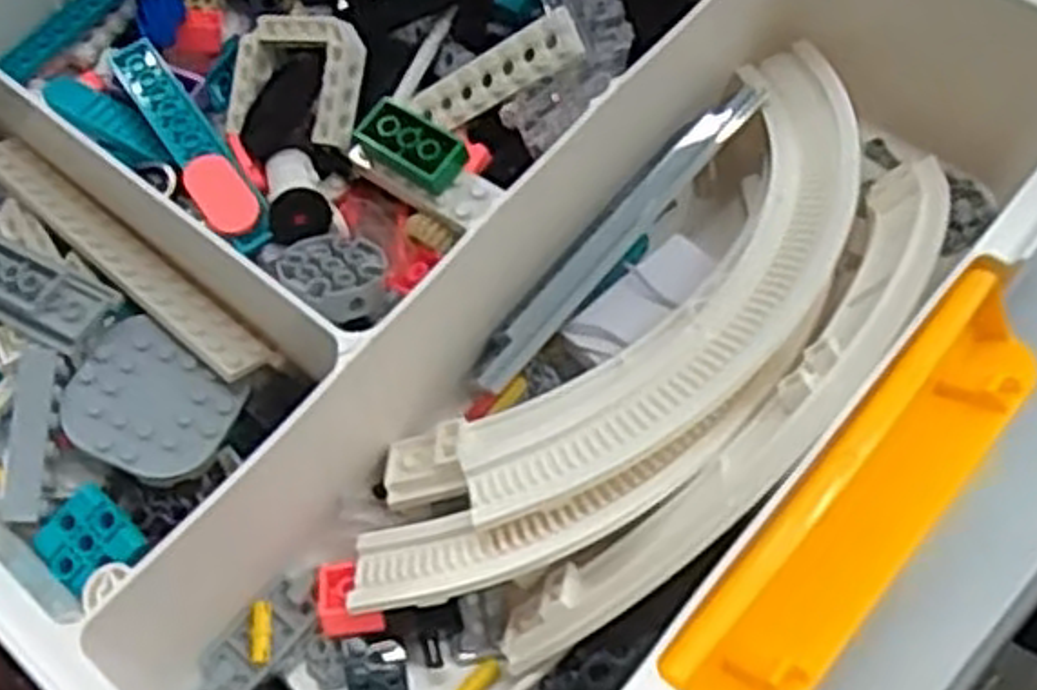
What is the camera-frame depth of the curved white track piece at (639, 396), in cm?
31.9
